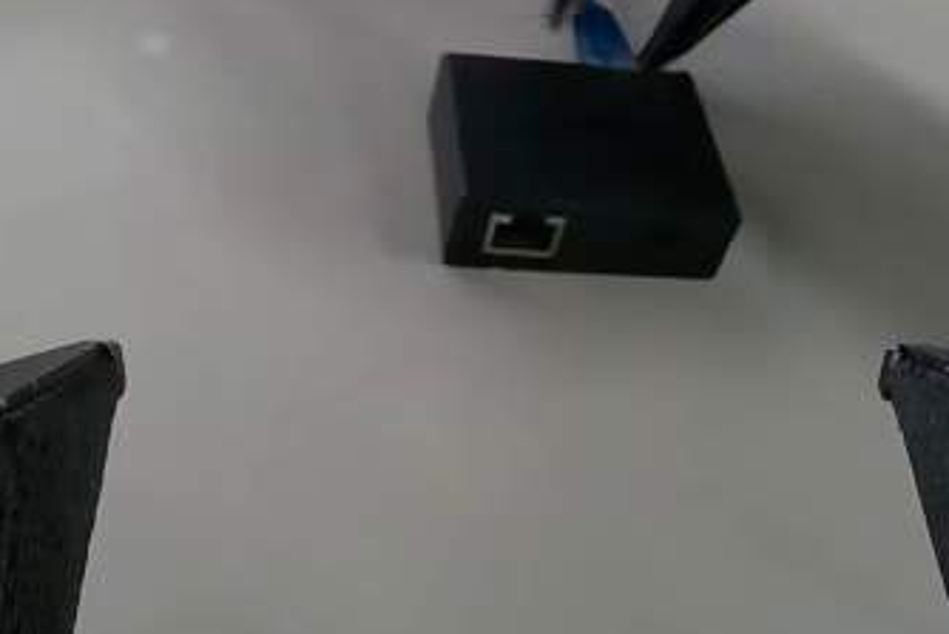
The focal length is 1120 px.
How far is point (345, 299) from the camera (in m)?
0.192
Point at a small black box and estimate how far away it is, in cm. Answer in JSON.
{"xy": [569, 166], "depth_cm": 20.6}
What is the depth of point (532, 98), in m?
0.217
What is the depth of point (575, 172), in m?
0.205
